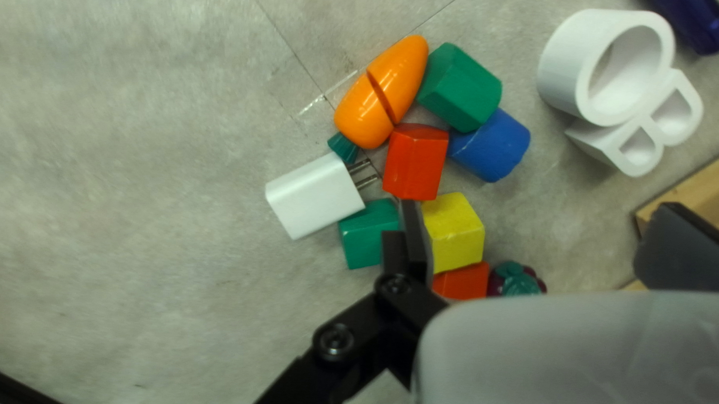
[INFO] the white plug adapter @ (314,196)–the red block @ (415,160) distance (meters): 0.07
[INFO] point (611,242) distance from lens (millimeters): 358
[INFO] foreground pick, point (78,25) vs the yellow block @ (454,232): point (78,25)
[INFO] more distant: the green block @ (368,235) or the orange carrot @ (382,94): green block
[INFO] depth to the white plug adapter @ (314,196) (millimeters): 249
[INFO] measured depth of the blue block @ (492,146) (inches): 10
